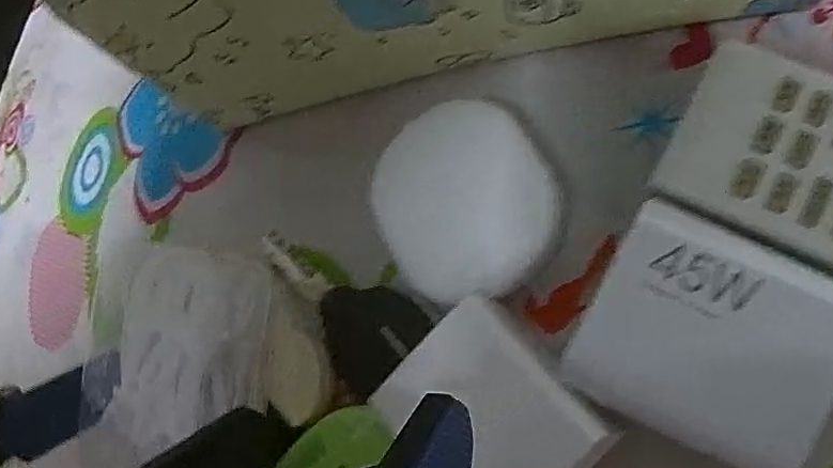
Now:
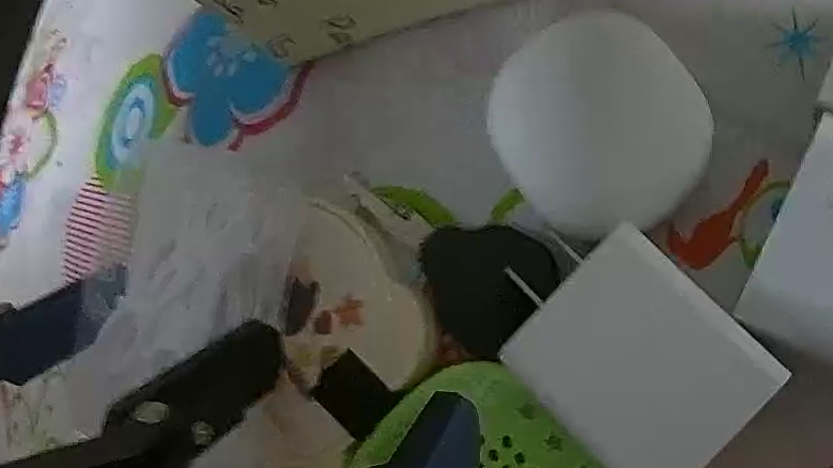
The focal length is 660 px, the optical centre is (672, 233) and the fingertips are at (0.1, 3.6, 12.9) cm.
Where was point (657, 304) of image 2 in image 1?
[494, 366]
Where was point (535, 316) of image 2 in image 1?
[394, 371]
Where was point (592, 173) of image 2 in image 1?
[448, 249]
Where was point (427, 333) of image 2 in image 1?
[323, 379]
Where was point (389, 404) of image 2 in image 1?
[292, 439]
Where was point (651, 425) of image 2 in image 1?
out of view
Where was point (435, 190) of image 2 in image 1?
[336, 252]
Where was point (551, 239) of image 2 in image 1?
[420, 303]
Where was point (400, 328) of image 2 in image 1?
[302, 373]
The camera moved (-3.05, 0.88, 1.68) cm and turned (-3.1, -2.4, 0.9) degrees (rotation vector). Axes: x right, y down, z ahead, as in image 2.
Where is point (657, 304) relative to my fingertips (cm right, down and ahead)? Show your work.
In image 1: (494, 366)
Lens distortion: small
Corrected for the turn = (494, 366) rotated by (3.1, 2.4, -0.9) degrees = (527, 331)
Disparity in x = 527 - 657 = -130 px
Pixels from centre = 527 - 672 = -145 px
Depth = (focal length * move right - pixels from centre * move ahead) / disparity = (660 * (-3.05) - (-145) * 1.68) / (-130) = (-2013 - (-243.6)) / (-130) = -1769.4 / (-130) = 13.6 cm
Right of the camera = (x - centre x) * depth / focal length = (657 - 672) * 13.6 / 660 = -0.3 cm
Down from the camera = (y - centre y) * depth / focal length = (304 - 233) * 13.6 / 660 = 1.5 cm
From the fingertips = (right, down, depth) - fingertips = (-0.3, 1.5, 13.6) - (0.1, 3.6, 12.9) = (-0.4, -2.1, 0.7) cm
Is that point where the fingertips would close? no
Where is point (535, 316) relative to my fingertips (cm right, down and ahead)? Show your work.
In image 1: (394, 371)
Lens distortion: too large to triangulate
Estimated depth: about 13.0 cm
Right of the camera = (x - centre x) * depth / focal length = (535 - 672) * 13.0 / 660 = -2.7 cm
Down from the camera = (y - centre y) * depth / focal length = (316 - 233) * 13.0 / 660 = 1.6 cm
From the fingertips = (right, down, depth) - fingertips = (-2.7, 1.6, 13.0) - (0.1, 3.6, 12.9) = (-2.8, -2.0, 0.1) cm
Is that point where the fingertips would close? no
